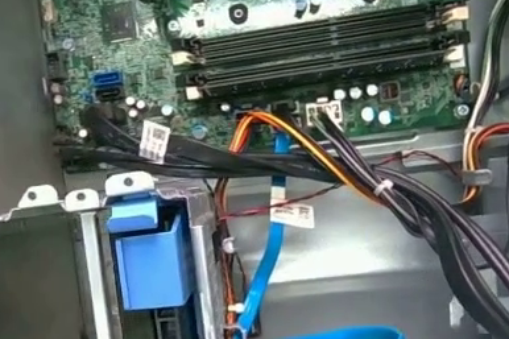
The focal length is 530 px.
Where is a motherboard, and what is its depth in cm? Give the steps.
Position in the image: (187, 20)
Endpoints: (42, 29), (466, 29)
Span in the image = 466 - 42 = 424 px
True span ≈ 24.8 cm
Depth = focal length · true span / span in the image = 530 · 24.8 / 424 = 31.0 cm
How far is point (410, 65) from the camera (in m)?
0.290
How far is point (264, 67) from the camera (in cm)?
30.1
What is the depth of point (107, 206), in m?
0.191
